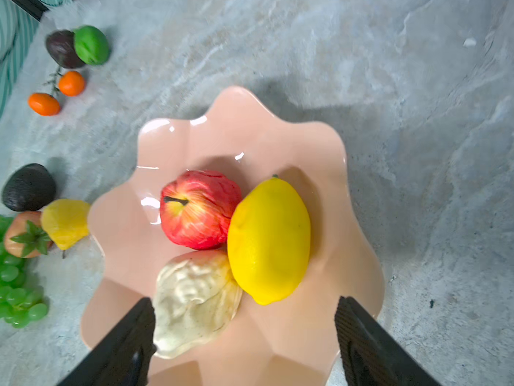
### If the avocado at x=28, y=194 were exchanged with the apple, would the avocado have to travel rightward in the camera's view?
Yes.

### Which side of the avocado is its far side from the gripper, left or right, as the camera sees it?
Left.

